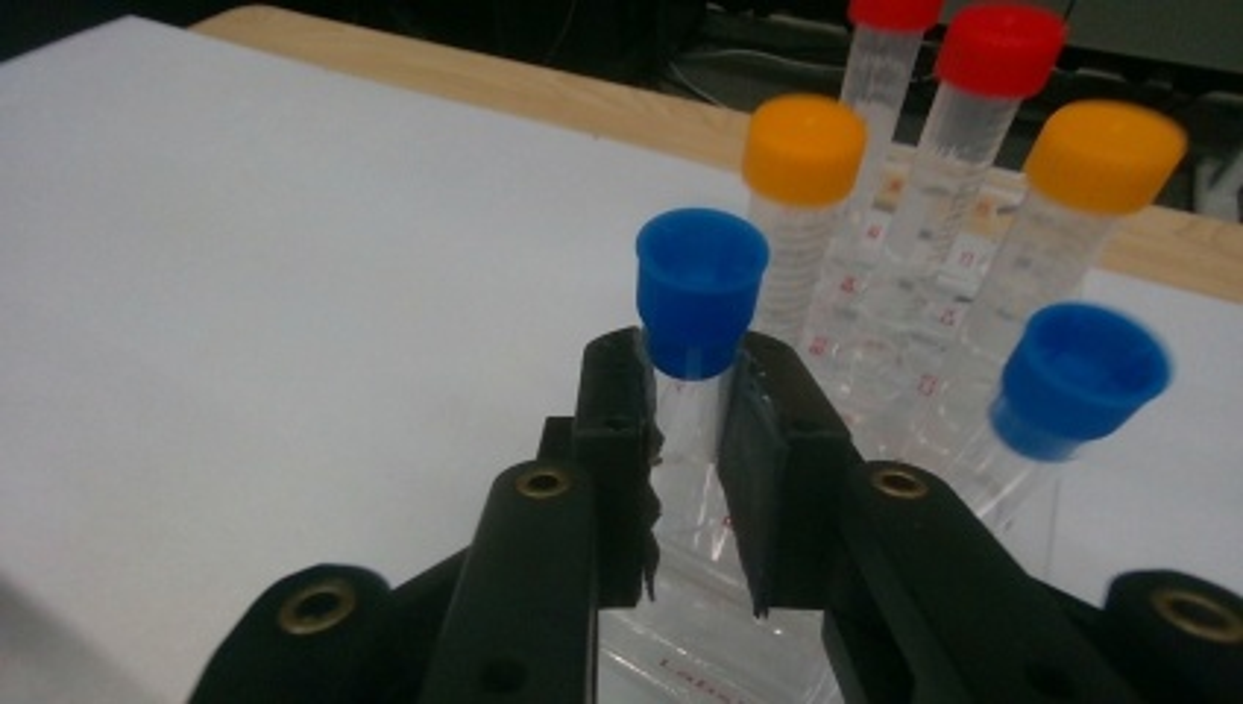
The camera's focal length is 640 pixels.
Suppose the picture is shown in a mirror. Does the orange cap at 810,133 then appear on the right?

no

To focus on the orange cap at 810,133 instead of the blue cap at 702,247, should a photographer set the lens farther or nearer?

farther

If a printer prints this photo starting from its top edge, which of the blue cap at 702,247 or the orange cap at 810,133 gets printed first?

the orange cap

